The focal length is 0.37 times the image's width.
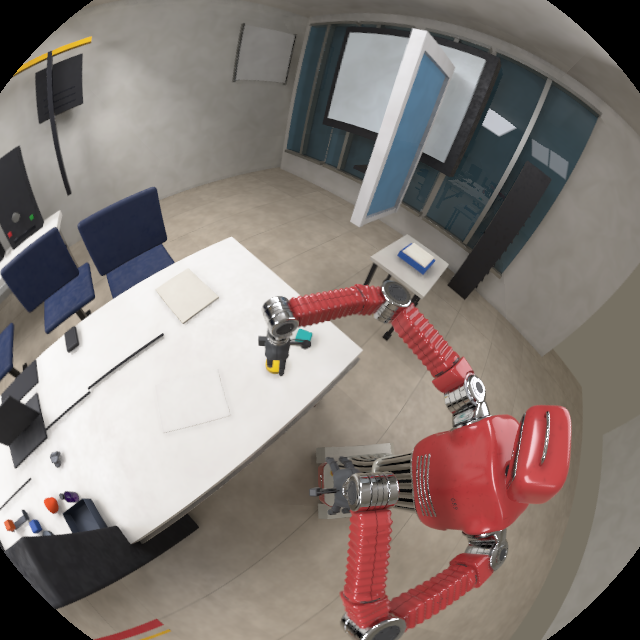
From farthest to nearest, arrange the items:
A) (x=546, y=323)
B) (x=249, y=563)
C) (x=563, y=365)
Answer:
(x=563, y=365) → (x=546, y=323) → (x=249, y=563)

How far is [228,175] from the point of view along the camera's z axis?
3610 millimetres

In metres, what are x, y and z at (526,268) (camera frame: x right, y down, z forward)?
(2.729, -0.681, 2.232)

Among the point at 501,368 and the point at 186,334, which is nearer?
the point at 186,334

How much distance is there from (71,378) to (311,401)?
3.741 ft

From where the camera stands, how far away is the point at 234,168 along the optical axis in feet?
11.77

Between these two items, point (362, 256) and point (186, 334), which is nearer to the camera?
point (186, 334)

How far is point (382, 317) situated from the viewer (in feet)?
2.17

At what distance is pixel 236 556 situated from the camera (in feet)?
2.87

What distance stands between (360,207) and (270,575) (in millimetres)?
2986

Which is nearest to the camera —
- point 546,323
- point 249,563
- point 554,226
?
point 249,563

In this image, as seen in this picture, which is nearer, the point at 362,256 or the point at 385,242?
the point at 362,256

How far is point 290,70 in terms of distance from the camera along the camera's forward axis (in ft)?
8.32

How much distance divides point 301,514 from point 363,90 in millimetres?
4249

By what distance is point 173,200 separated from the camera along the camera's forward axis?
9.634 ft

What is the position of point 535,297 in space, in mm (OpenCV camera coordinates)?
(2966, -310, 2289)

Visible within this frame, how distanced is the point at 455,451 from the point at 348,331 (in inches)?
63.61

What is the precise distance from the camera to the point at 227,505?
108.7 cm

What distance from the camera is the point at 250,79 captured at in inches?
89.65

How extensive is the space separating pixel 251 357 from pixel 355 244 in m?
2.41

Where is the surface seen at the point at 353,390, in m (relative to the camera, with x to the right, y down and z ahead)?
(0.258, 0.543, 1.755)

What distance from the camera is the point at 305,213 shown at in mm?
3182

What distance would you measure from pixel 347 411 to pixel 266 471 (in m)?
0.72
